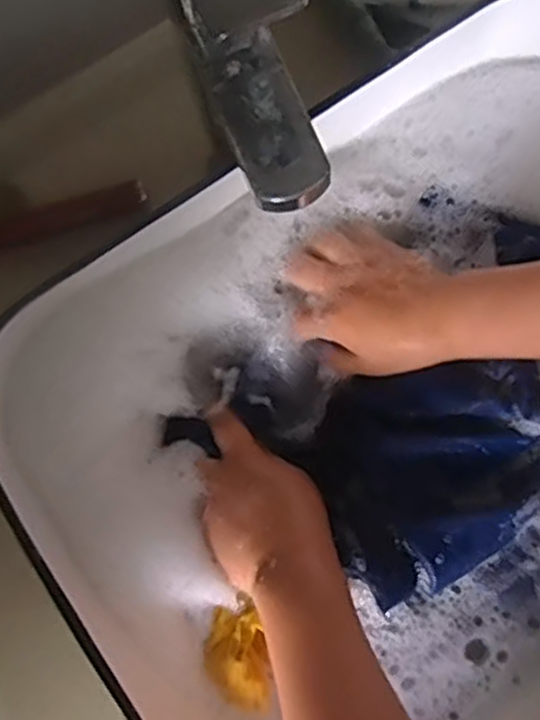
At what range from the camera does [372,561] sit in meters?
0.467

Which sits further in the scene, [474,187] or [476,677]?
[474,187]

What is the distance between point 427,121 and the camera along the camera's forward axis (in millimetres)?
536

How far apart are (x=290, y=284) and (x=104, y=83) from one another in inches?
10.00

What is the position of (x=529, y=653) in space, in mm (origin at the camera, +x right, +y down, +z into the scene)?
(163, 184, 460)

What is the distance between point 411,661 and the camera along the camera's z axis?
46.5cm

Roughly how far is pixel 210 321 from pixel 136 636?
0.669 ft

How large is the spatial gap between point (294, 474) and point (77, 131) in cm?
35.1

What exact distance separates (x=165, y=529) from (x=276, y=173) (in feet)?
0.758

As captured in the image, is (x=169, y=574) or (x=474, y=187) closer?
(x=169, y=574)

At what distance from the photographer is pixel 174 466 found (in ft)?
1.621

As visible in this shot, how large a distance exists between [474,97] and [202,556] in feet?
1.207

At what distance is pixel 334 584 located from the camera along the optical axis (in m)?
0.429

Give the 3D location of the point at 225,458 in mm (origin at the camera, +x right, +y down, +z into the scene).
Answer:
(-28, 65, 499)

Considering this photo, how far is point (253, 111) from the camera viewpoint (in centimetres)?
38.5

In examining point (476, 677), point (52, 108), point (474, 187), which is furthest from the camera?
point (52, 108)

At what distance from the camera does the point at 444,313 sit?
456 millimetres

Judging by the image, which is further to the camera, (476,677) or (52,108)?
(52,108)

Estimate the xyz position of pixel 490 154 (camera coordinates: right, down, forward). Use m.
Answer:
(0.155, -0.145, 0.518)

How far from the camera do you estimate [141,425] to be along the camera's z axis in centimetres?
49.3

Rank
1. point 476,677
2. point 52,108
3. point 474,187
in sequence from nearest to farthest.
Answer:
point 476,677
point 474,187
point 52,108

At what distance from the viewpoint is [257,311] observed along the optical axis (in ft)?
1.703

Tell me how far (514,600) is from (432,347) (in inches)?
6.66
